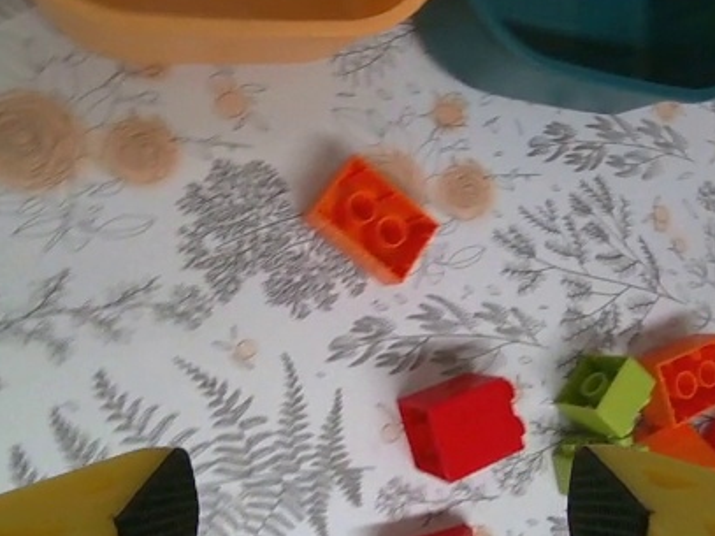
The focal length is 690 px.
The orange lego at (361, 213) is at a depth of 0.29m.
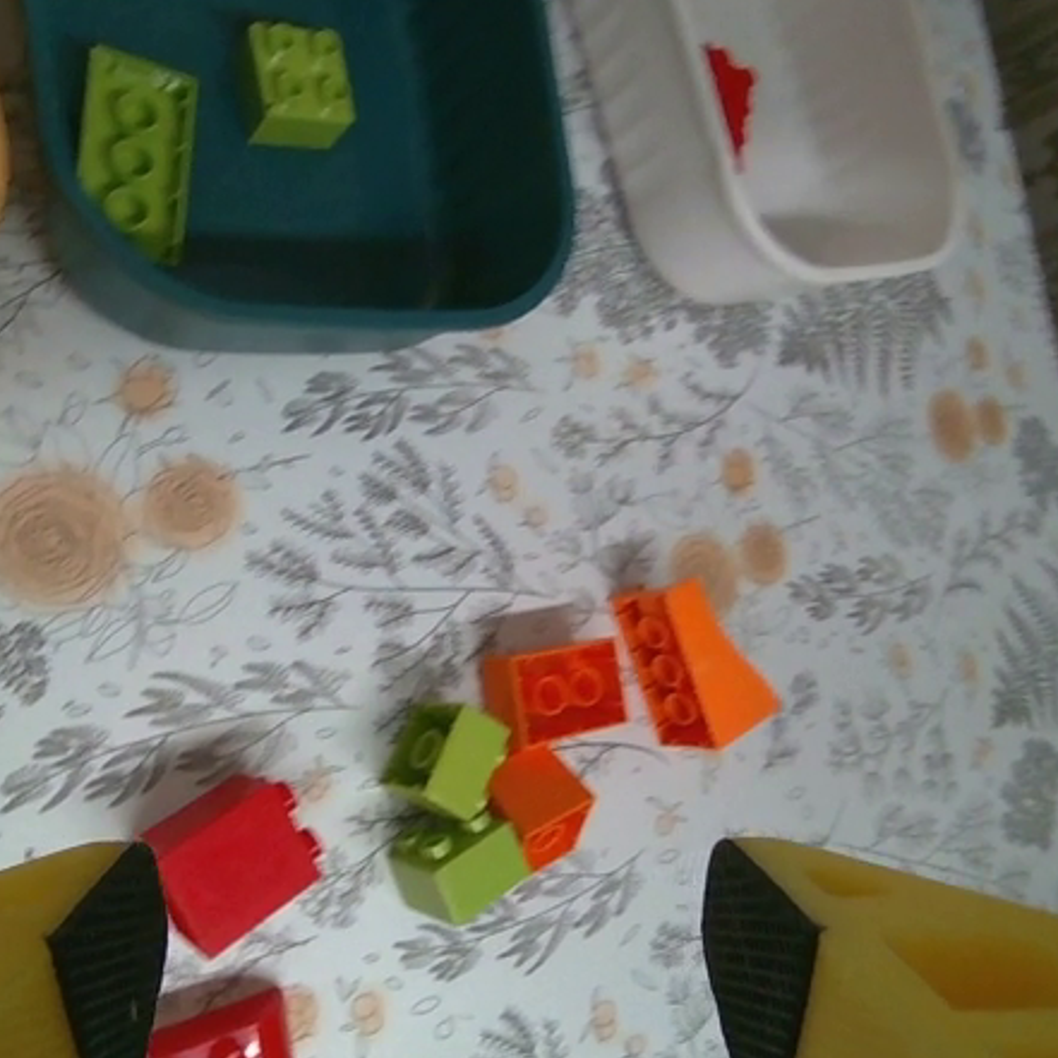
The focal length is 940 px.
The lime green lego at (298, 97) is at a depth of 0.30m.
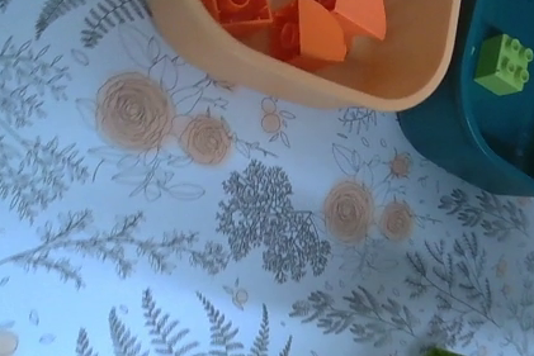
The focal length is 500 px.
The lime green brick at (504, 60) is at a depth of 0.35m.
